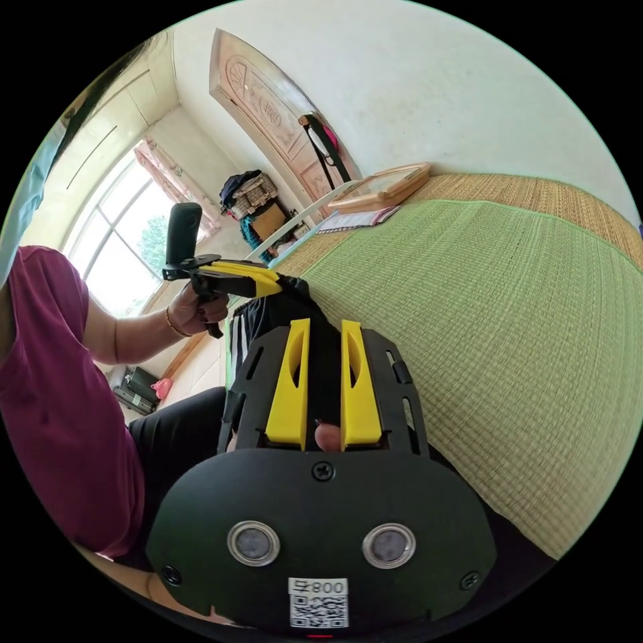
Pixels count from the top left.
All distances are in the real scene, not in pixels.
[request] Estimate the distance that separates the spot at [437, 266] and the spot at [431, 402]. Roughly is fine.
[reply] 0.28 m.
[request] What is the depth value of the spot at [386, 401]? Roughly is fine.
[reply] 0.07 m.
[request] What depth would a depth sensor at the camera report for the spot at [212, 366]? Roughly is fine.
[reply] 2.25 m.
